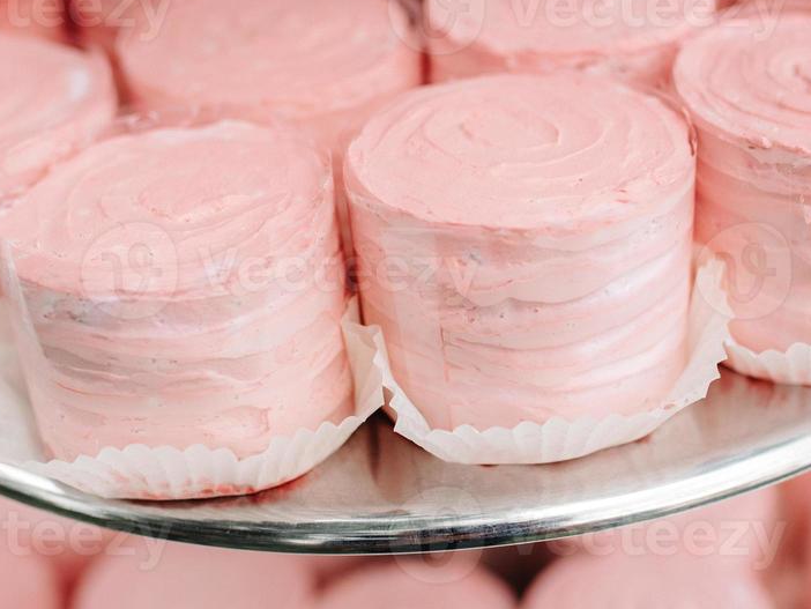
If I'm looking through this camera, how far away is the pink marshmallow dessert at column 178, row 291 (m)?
0.35 m
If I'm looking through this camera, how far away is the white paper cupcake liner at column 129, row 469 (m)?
0.36 m
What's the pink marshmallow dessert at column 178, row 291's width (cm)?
6 cm
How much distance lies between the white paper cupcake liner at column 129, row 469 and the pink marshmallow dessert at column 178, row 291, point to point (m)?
0.04 m
